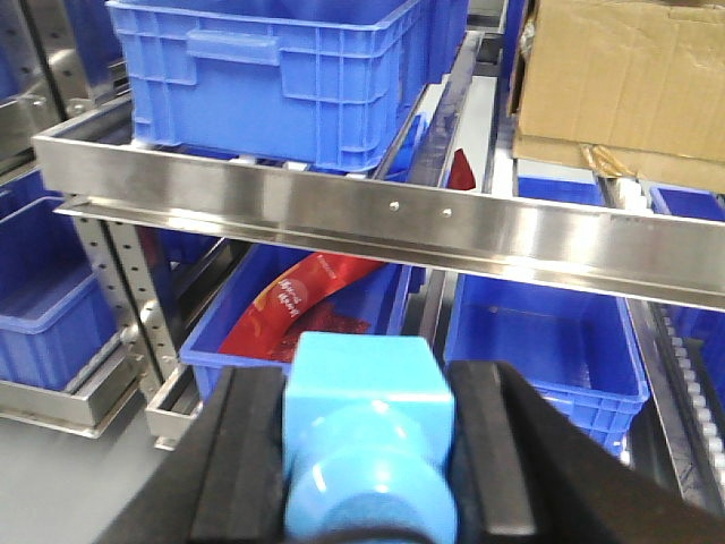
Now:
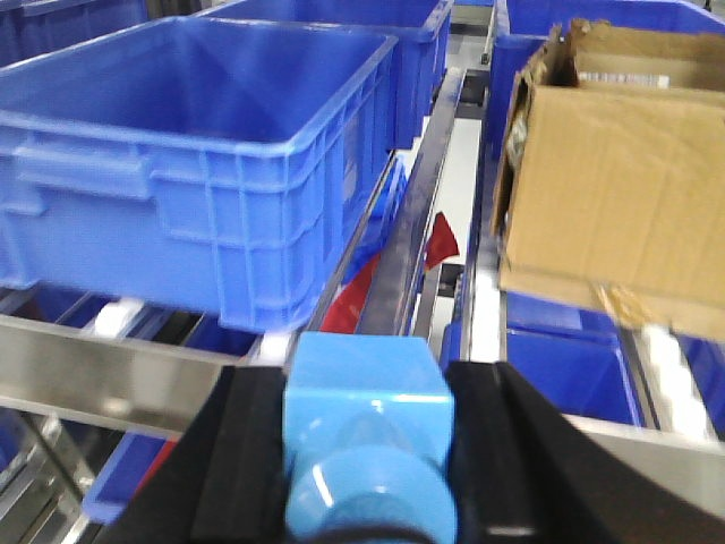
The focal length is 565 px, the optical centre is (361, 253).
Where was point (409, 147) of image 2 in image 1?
[439, 82]
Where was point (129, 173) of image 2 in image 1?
[266, 47]
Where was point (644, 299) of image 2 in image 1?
[616, 155]
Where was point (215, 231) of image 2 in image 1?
[320, 91]
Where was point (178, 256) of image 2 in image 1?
[289, 115]
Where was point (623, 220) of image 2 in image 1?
[601, 93]
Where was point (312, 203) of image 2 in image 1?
[383, 78]
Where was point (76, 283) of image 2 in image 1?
[208, 145]
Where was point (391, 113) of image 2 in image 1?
[426, 50]
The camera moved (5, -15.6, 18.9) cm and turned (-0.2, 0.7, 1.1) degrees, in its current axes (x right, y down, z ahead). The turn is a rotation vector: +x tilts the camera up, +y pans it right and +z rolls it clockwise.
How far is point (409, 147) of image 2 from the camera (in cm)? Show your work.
In image 1: (439, 82)
Lens distortion: small
Without the rotation = (439, 82) rotated by (0.2, -0.7, -1.1) degrees = (429, 79)
Parallax in y = 79 - 147 = -68 px
Pixels from centre = 79 - 253 = -174 px
Depth = (focal length * move down - pixels from centre * move ahead) / parallax = (565 * (-15.6) - (-174) * 18.9) / (-68) = (-8814 - (-3288.6)) / (-68) = -5525.4 / (-68) = 81.3 cm
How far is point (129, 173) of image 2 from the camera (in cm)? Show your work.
In image 1: (266, 47)
Lens distortion: small
Without the rotation = (266, 47) rotated by (0.2, -0.7, -1.1) degrees = (255, 46)
Parallax in y = 46 - 173 = -127 px
Pixels from centre = 46 - 253 = -207 px
Depth = (focal length * move down - pixels from centre * move ahead) / parallax = (565 * (-15.6) - (-207) * 18.9) / (-127) = (-8814 - (-3912.3)) / (-127) = -4901.7 / (-127) = 38.6 cm
